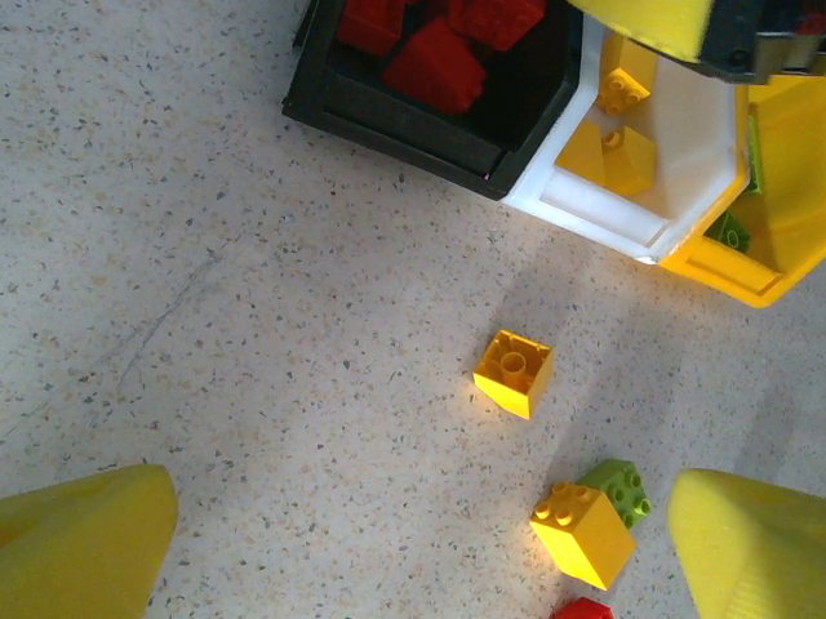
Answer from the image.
| the lime green neighbour brick at (620, 488) vs the white plastic bin at (683, 147) nearest fingers | The lime green neighbour brick. |
| gripper advance needed to reach the yellow-orange square brick at (515, 374) | 0.150 m. |
| forward distance from fingertips along the gripper's axis to the yellow-orange plastic bin at (787, 169) | 0.314 m. |
| the yellow-orange plastic bin at (787, 169) left or right of hand | Right. |
| lateral correction for the yellow-orange square brick at (515, 374) | Right: 0.049 m. |
| the lime green binned brick at (729, 232) L/R of the gripper | Right. |
